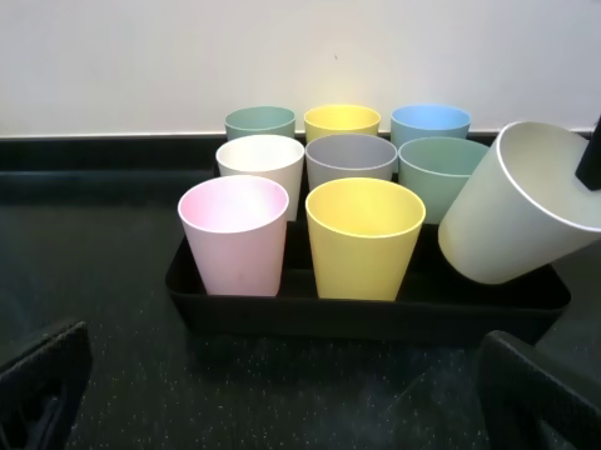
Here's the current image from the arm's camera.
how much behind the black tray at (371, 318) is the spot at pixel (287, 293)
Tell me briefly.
6.1 centimeters more distance.
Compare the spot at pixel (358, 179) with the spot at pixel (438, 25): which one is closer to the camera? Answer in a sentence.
Pretty sure it's the spot at pixel (358, 179).
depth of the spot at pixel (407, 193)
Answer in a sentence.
I'd say 27.6 centimeters.
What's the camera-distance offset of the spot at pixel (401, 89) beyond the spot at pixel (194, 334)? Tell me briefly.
Just about 15.7 centimeters.
